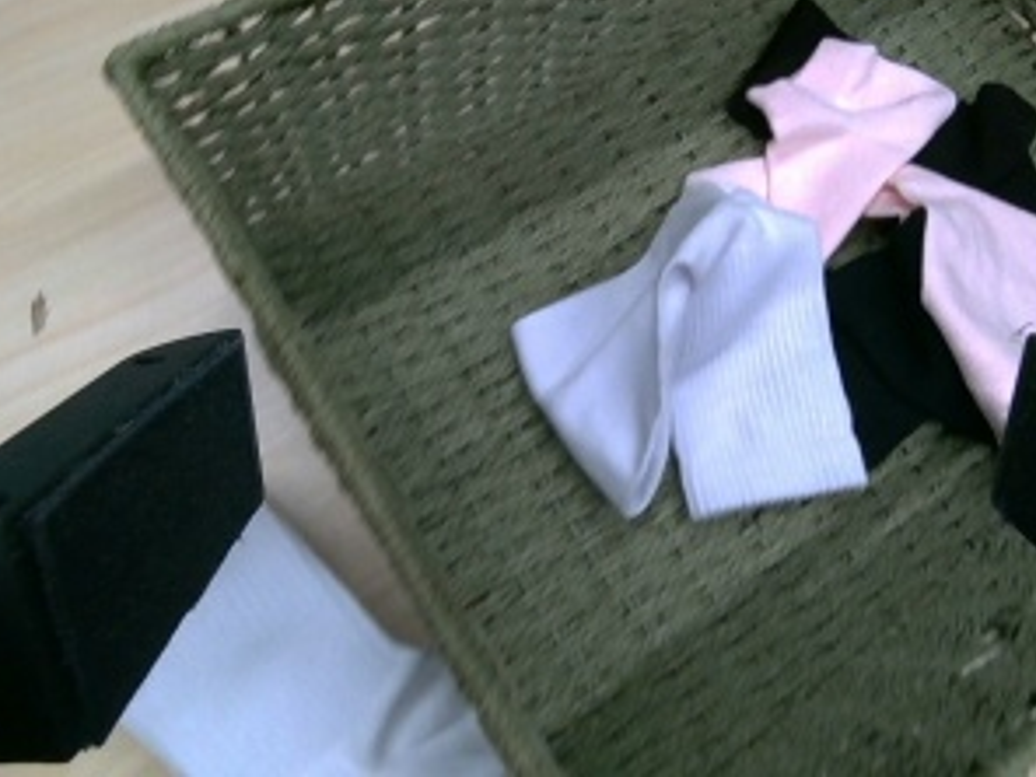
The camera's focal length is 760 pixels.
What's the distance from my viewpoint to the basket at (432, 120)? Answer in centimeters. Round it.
The basket at (432, 120) sits about 29 centimeters away.

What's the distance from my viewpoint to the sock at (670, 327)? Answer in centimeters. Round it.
The sock at (670, 327) sits about 25 centimeters away.

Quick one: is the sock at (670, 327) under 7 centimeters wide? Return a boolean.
False

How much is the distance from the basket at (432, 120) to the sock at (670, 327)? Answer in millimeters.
They're about 124 millimeters apart.

